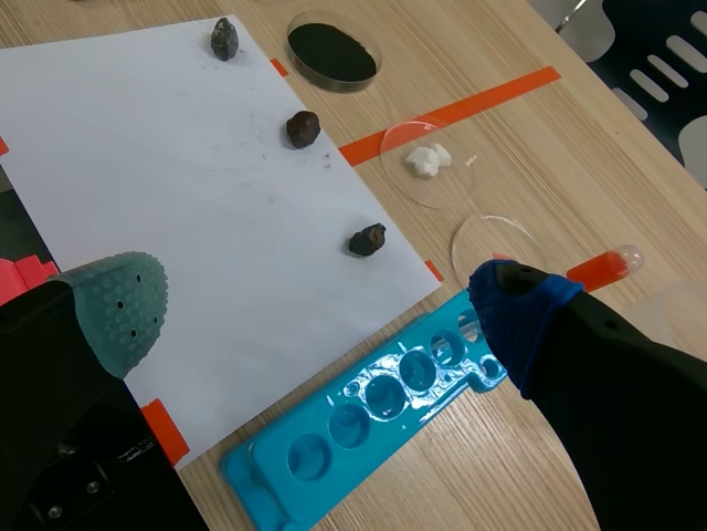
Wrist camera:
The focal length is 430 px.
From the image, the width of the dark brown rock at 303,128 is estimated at 2.8 centimeters.
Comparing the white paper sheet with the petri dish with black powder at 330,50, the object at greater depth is the petri dish with black powder.
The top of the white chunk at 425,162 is 1.7 centimeters above the table.
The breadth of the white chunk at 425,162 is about 2.7 centimeters.
